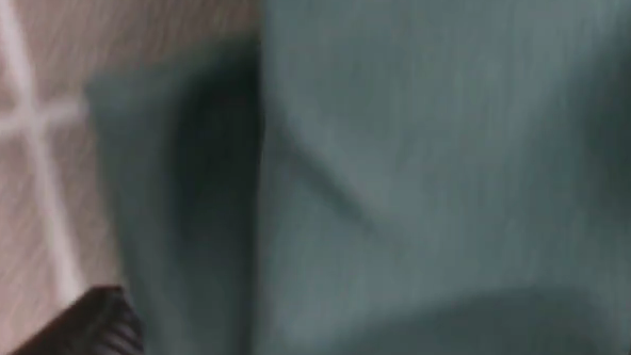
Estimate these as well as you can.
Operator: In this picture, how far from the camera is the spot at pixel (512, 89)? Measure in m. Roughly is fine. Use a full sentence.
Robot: In this image, the depth of the spot at pixel (512, 89) is roughly 0.13 metres.
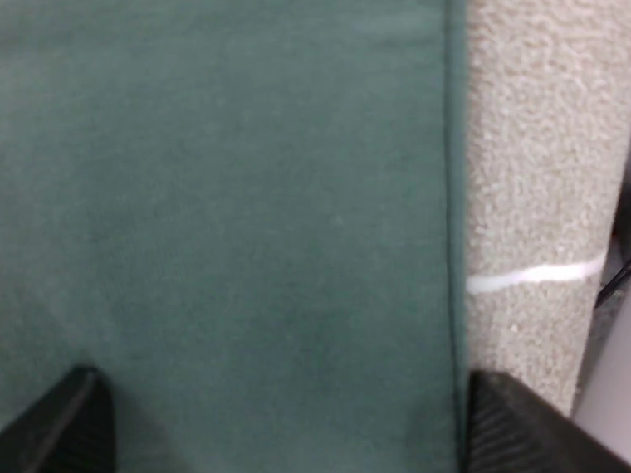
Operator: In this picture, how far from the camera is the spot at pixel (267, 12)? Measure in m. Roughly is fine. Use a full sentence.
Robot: In this image, the depth of the spot at pixel (267, 12) is roughly 0.09 metres.
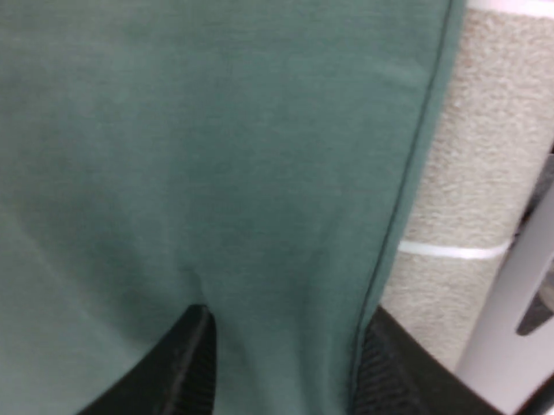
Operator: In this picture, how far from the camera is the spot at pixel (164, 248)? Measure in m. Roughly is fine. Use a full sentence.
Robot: In this image, the depth of the spot at pixel (164, 248) is roughly 0.11 metres.
